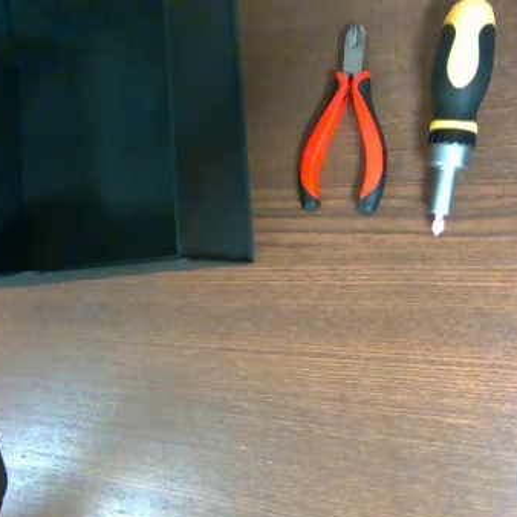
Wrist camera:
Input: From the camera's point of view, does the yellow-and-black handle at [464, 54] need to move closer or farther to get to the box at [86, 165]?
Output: farther
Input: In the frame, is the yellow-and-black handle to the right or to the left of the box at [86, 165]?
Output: right
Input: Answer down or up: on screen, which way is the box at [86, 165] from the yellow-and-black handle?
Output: down
